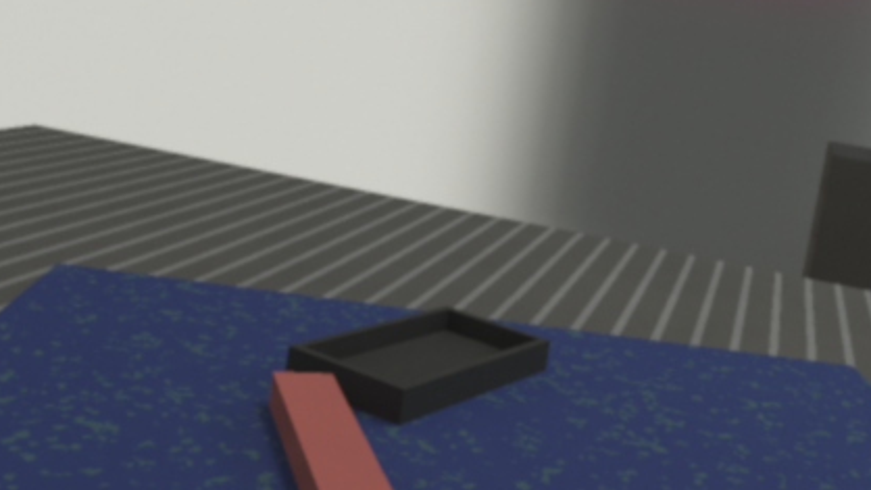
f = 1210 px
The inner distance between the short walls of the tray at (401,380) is 101 mm.
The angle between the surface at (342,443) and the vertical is 90°.
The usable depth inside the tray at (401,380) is 10 mm.
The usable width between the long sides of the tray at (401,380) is 50 mm.
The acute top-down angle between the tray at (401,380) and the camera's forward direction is 34°.
